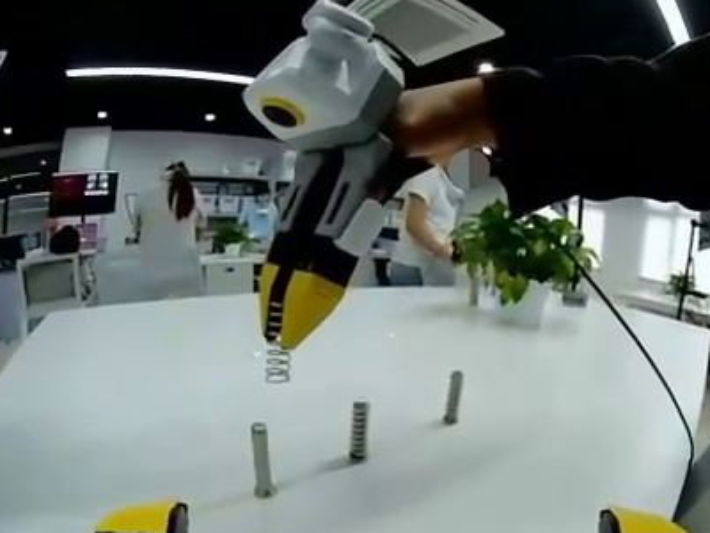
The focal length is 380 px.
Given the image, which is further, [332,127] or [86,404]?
[86,404]

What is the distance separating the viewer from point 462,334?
2.554 feet

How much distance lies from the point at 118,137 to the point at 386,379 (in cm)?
610.4

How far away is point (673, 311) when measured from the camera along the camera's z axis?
228.2cm

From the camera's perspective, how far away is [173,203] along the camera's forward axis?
2101mm

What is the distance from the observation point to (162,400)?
1.254ft

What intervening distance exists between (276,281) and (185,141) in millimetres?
5933

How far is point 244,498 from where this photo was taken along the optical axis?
23.0 centimetres

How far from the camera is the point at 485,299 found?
1.201m

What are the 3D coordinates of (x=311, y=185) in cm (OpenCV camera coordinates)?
(-2.9, -5.3, 23.9)

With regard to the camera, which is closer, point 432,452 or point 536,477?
point 536,477

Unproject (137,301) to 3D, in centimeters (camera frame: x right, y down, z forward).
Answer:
(-74.4, 8.2, 112.7)

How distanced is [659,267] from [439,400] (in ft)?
17.222

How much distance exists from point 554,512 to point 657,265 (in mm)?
5377

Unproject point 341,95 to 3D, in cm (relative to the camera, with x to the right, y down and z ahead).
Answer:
(-0.9, -9.1, 18.5)

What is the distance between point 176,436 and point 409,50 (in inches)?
118.16

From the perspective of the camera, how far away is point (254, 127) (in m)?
5.456

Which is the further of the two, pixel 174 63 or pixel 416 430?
pixel 174 63

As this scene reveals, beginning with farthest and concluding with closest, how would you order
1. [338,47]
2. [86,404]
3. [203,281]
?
[203,281] > [86,404] > [338,47]

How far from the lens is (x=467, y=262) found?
3.383 ft

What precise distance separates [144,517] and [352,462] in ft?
0.810

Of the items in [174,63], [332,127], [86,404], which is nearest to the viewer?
[332,127]

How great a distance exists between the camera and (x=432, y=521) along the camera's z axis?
212mm
